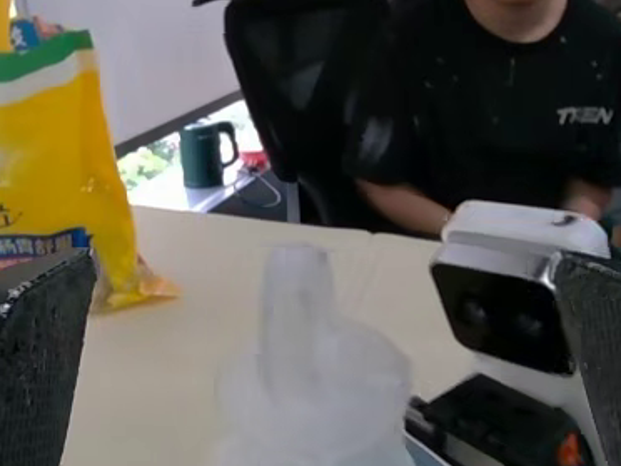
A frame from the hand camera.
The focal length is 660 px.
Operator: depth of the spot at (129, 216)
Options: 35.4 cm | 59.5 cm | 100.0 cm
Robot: 59.5 cm
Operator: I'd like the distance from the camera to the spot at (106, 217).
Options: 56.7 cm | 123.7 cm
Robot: 56.7 cm
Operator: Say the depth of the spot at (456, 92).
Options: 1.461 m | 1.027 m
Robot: 1.027 m
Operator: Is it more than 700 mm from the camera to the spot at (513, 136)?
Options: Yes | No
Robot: Yes
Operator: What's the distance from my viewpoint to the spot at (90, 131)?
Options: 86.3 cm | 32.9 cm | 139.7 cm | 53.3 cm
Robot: 53.3 cm
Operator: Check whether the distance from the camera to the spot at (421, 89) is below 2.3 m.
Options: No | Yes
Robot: Yes
